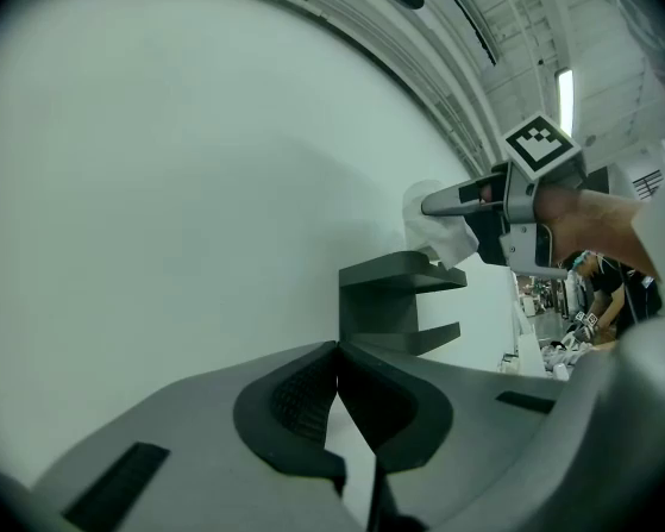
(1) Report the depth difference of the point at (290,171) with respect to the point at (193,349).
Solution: ~8.9 cm.
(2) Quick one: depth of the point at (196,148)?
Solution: ~14.9 cm.
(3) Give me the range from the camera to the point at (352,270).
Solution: ~20.6 cm.
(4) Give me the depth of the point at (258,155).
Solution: ~19.0 cm.
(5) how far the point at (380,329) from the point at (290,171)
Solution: ~24.2 cm.
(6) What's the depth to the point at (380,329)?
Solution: ~23.7 cm.
